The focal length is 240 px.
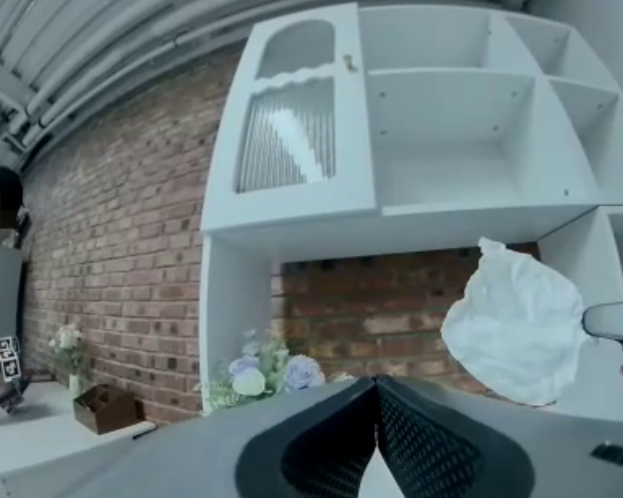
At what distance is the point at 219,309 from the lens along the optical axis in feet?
1.380

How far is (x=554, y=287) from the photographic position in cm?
13.4

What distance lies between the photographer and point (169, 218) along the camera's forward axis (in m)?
0.881

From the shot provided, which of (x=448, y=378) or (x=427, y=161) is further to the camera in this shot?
(x=427, y=161)

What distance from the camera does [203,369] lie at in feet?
1.206

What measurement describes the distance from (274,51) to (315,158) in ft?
1.206

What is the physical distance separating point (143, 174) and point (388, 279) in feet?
3.632

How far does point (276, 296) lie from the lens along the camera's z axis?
683 mm

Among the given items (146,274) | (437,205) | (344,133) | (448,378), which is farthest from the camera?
(146,274)

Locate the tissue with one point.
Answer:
(511, 321)

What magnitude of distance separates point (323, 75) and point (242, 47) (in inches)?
41.10

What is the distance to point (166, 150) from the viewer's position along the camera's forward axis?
99.8 cm

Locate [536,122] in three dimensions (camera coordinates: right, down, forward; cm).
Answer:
(47.2, -28.8, 36.0)

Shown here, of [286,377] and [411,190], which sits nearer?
[286,377]

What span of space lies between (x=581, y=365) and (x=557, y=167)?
41.1 centimetres

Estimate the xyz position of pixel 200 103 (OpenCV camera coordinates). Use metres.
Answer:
(-0.529, -0.657, 1.025)

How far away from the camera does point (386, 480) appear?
36.2 cm

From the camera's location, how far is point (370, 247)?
508 millimetres
